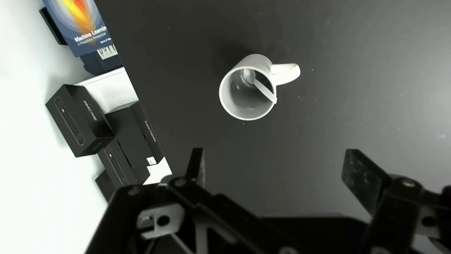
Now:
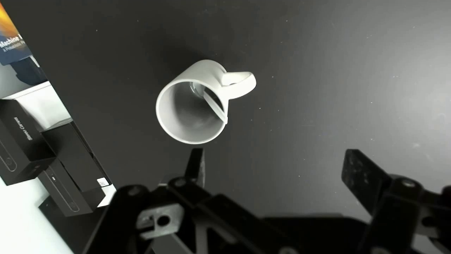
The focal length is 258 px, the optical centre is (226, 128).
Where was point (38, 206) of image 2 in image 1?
[95, 180]
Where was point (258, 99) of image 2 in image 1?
[301, 89]
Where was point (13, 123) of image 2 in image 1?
[82, 106]
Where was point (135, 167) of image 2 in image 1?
[186, 145]
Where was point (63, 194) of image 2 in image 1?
[117, 170]
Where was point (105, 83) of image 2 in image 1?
[170, 71]
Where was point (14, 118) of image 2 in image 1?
[84, 101]
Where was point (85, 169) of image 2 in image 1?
[138, 148]
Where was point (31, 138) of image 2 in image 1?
[96, 119]
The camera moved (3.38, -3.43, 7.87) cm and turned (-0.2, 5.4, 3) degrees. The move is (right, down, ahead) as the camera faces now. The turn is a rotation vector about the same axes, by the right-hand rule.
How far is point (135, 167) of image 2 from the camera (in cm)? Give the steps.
Same point in image 1: (186, 145)
Lens distortion: small
Corrected for the turn = (186, 145) rotated by (0.2, -5.4, -3) degrees = (162, 147)
Parallax in x = 162 - 135 = 27 px
Pixels from centre = 162 - 226 = -64 px
Depth = (focal length * move right - pixels from centre * move ahead) / parallax = (258 * 3.38 - (-64) * 7.87) / 27 = (872.04 - (-503.68)) / 27 = 1375.72 / 27 = 51.0 cm
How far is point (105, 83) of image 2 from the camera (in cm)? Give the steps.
Same point in image 1: (170, 71)
Lens distortion: small
Corrected for the turn = (170, 71) rotated by (0.2, -5.4, -3) degrees = (141, 72)
Parallax in x = 141 - 105 = 36 px
Pixels from centre = 141 - 226 = -85 px
Depth = (focal length * move right - pixels from centre * move ahead) / parallax = (258 * 3.38 - (-85) * 7.87) / 36 = (872.04 - (-668.95)) / 36 = 1540.99 / 36 = 42.8 cm
